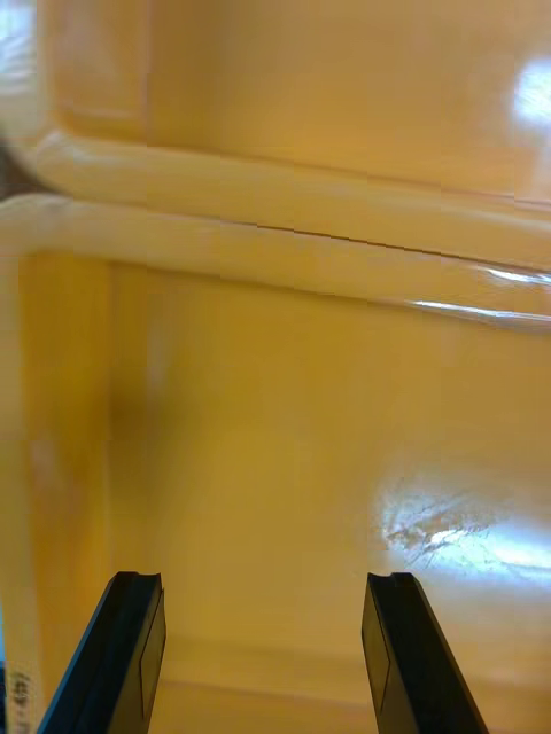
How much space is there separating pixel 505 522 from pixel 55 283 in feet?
0.77

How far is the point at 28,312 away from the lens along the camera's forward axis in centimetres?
13.6

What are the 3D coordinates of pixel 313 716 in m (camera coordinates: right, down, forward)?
(0.030, 0.216, 0.277)

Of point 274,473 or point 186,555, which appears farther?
point 186,555

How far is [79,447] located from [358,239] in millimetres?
148

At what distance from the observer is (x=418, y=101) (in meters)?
0.17

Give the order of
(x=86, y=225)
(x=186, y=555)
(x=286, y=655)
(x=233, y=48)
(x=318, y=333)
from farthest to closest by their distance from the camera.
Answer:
1. (x=286, y=655)
2. (x=186, y=555)
3. (x=318, y=333)
4. (x=233, y=48)
5. (x=86, y=225)

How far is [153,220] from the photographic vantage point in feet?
0.40

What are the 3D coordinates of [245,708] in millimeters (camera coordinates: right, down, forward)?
(-13, 210, 275)

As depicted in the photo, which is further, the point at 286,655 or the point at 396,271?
the point at 286,655

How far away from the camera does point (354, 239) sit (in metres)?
0.12

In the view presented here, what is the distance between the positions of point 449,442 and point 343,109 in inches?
5.95

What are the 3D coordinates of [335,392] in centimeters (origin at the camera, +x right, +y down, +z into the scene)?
(3.2, 1.2, 20.8)

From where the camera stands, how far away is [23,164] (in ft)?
0.39

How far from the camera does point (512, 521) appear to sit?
8.98 inches

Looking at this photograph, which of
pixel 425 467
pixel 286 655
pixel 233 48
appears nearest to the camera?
pixel 233 48

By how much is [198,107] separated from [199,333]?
0.09 metres

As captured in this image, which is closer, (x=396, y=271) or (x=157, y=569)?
(x=396, y=271)

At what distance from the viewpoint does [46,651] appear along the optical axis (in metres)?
0.19

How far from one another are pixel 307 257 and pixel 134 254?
48mm

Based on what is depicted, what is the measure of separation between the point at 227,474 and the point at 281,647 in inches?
4.89

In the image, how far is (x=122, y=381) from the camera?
21.1 cm

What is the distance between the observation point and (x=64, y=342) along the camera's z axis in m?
0.17
